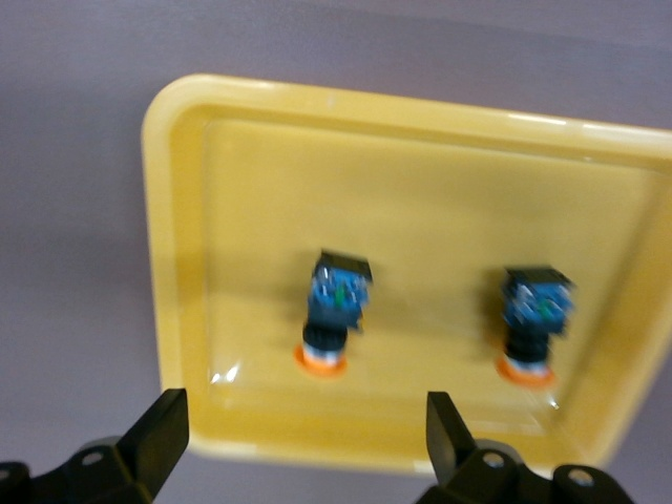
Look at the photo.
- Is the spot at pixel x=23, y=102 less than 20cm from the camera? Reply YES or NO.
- NO.
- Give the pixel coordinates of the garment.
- I can't tell, because I don't see any garment.
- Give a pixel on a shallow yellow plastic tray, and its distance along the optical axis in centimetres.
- x=179, y=263, 25.1cm
